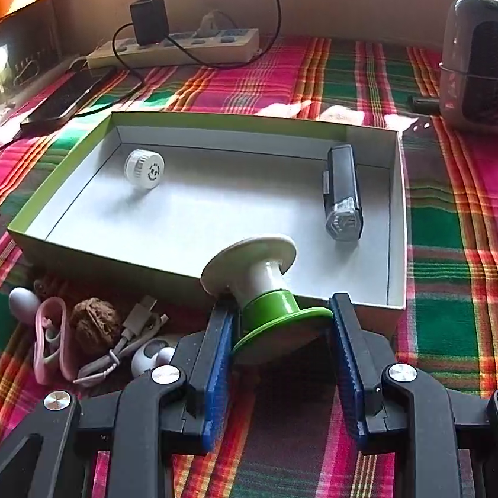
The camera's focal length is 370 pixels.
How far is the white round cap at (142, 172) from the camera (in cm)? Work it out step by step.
Real size ≈ 3.0 cm
Edge pixels: (137, 189), (150, 150)
Size in pixels = √((150 − 137)² + (189 − 150)²) = 41 px
Depth = focal length × real size ÷ size in pixels = 370 × 3.0 ÷ 41 = 27.1 cm
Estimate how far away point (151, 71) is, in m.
0.45
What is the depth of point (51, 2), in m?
0.47
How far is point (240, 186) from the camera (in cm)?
26.3
